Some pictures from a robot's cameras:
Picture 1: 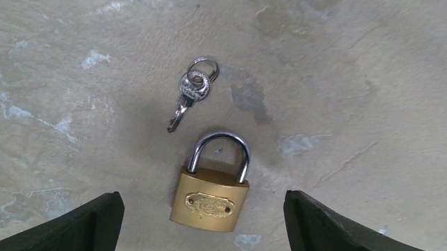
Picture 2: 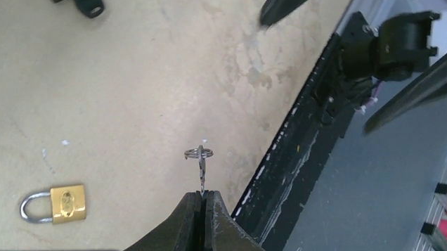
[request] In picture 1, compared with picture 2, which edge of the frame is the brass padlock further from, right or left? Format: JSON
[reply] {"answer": "left"}
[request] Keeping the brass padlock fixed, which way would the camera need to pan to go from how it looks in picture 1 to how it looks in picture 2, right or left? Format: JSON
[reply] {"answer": "right"}
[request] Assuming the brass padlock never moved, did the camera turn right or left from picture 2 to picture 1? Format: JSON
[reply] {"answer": "left"}
